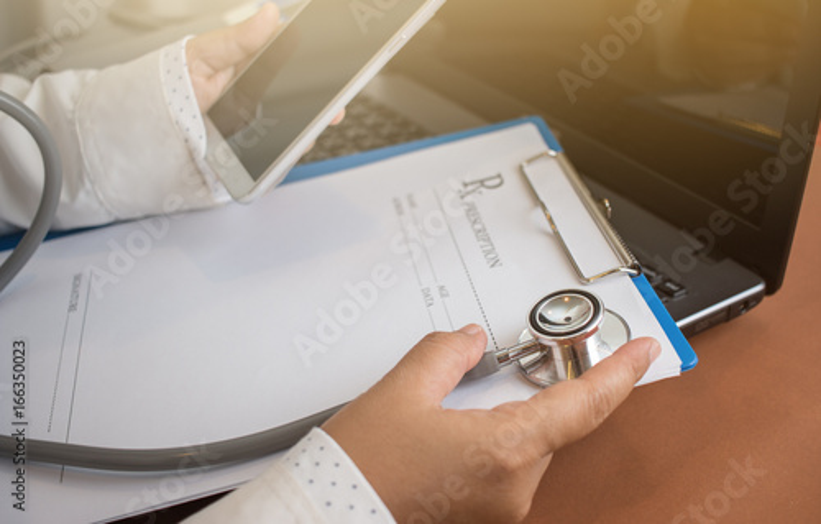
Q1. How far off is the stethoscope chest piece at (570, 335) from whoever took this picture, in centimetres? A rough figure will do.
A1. 42 centimeters.

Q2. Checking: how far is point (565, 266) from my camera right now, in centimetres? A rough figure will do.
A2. 50 centimeters.

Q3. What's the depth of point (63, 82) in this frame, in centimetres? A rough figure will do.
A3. 60 centimeters.

